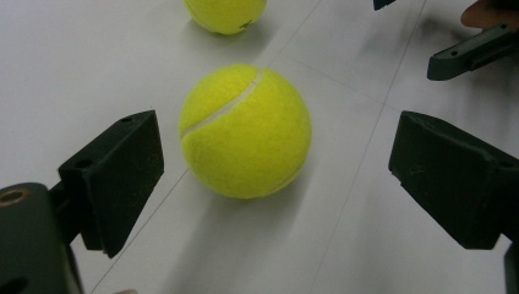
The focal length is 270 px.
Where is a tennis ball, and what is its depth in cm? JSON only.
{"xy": [245, 121], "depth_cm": 10.9}
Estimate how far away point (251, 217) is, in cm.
15.0
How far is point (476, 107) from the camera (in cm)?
21.7
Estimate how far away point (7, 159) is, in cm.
14.9
